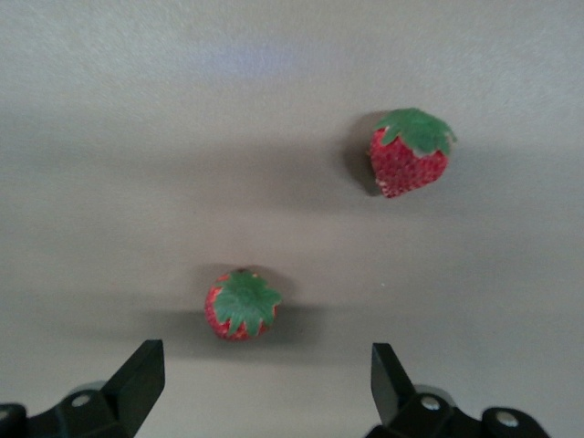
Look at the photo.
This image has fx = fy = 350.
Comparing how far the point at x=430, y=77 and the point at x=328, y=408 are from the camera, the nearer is the point at x=430, y=77.
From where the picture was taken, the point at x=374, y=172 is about 0.158 metres away.
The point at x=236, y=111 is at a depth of 0.146 metres.
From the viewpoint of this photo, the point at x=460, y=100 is 0.150 metres away.
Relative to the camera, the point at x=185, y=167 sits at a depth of 0.152 metres.
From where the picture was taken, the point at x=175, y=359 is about 0.183 metres away.
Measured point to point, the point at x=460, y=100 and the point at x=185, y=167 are 0.121 metres apart.
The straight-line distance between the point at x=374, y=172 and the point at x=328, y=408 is 0.135 metres.
